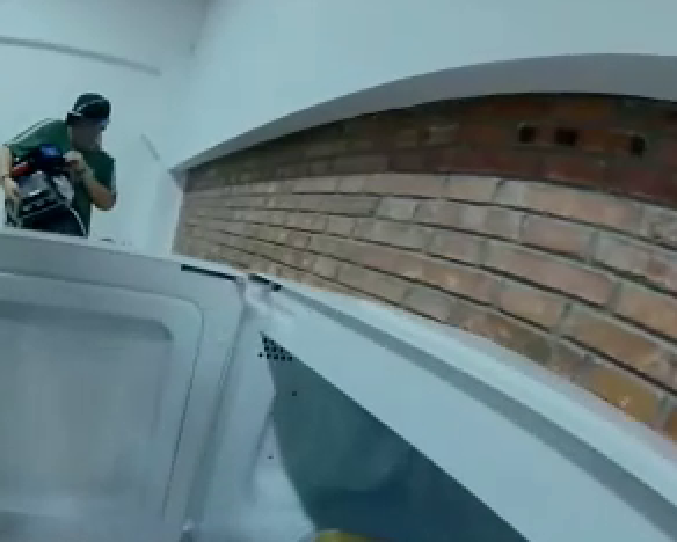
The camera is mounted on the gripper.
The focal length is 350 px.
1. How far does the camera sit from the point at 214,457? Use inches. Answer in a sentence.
The point at 214,457 appears at a camera distance of 8.5 inches.
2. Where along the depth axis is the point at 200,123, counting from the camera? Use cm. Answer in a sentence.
The camera is separated from the point at 200,123 by 176.9 centimeters.
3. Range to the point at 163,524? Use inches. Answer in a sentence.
In this image, the depth of the point at 163,524 is roughly 8.0 inches.
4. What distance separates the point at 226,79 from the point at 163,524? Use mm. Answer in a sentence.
The segment joining the point at 226,79 and the point at 163,524 has a length of 1787 millimeters.
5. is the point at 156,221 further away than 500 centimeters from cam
No
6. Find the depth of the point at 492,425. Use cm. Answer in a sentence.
Along the camera's viewing axis, the point at 492,425 is 10.4 centimeters out.
